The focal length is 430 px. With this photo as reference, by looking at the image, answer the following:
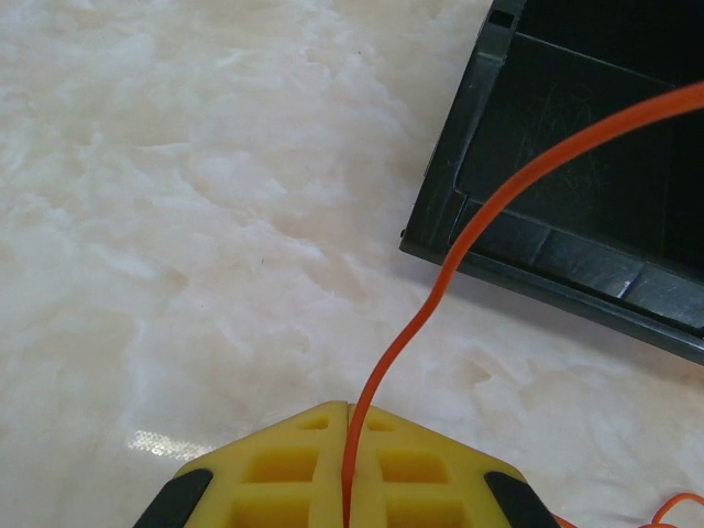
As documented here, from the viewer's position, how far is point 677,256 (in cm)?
17.8

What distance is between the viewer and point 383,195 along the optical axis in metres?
0.193

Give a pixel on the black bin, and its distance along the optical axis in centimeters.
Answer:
(550, 99), 22.2 centimeters

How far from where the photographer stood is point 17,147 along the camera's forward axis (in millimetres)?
190

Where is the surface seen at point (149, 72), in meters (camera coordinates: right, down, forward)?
(-0.098, -0.098, 0.214)

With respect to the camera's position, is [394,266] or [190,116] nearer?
[394,266]

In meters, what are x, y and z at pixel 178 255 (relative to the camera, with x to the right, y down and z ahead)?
(-0.067, -0.005, 0.174)

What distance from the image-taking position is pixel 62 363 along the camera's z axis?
0.503 ft

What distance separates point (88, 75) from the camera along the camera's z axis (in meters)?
0.211

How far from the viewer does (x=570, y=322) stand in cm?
17.4

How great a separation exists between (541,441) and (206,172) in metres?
0.173

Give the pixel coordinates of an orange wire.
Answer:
(447, 273)

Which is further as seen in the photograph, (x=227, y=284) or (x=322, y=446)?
(x=227, y=284)

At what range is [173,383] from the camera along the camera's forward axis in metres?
0.153

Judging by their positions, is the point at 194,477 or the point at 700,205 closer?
the point at 194,477

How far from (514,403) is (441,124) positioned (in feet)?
0.436

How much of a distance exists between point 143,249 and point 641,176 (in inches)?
8.98

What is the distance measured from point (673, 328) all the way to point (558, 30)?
0.175 metres

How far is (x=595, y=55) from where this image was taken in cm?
23.6
